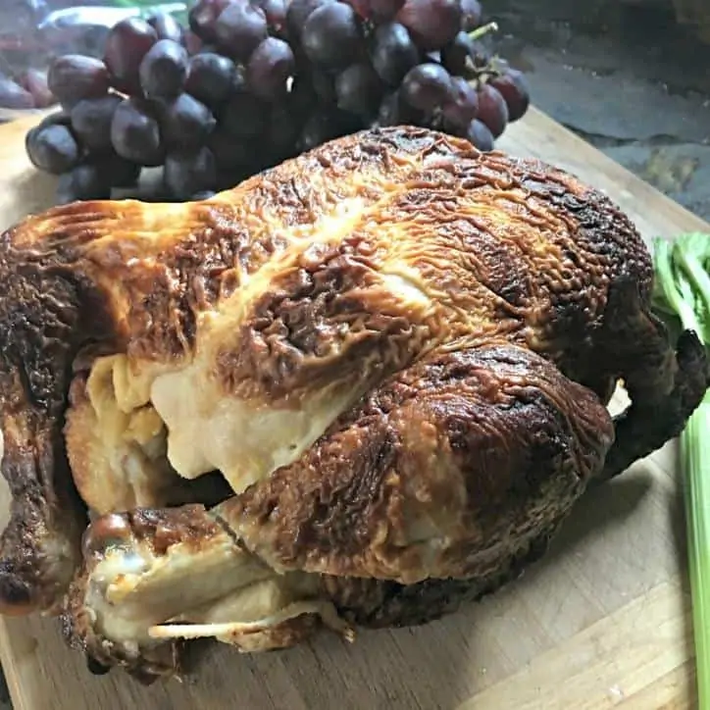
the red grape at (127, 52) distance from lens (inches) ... 22.1
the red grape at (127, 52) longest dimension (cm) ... 2.7
